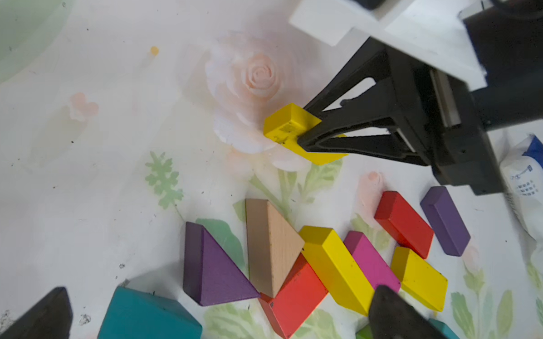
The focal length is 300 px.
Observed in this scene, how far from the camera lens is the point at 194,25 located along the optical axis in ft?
0.703

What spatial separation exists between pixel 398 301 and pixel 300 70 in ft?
0.693

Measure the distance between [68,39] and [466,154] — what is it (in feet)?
0.762

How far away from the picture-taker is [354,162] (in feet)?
0.982

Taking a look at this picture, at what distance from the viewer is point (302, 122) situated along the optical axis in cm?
22.1

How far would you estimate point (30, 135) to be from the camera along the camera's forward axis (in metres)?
0.153

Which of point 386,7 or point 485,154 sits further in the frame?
point 485,154

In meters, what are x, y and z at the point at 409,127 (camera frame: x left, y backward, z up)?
(-0.073, -0.179, 0.023)

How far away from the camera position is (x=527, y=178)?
41.9 centimetres

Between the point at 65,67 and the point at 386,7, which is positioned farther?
the point at 65,67

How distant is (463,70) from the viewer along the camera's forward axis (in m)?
0.148

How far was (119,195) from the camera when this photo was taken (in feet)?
0.588

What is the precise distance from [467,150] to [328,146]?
8.0 cm

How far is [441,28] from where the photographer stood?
0.474 feet

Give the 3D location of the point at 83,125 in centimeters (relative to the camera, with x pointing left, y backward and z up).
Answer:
(11.5, -16.8, 2.5)

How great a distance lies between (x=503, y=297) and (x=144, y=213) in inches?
16.96

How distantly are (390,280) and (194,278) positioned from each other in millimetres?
182

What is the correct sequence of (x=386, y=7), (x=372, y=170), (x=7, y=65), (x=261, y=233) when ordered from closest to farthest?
(x=386, y=7), (x=7, y=65), (x=261, y=233), (x=372, y=170)

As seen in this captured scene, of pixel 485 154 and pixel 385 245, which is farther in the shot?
pixel 385 245

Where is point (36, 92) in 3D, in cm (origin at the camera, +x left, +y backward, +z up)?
(13.6, -15.5, 4.1)

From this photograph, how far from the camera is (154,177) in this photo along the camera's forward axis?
0.631ft

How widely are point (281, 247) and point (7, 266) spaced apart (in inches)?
6.17

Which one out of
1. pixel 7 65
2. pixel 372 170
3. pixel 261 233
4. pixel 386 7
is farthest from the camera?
pixel 372 170
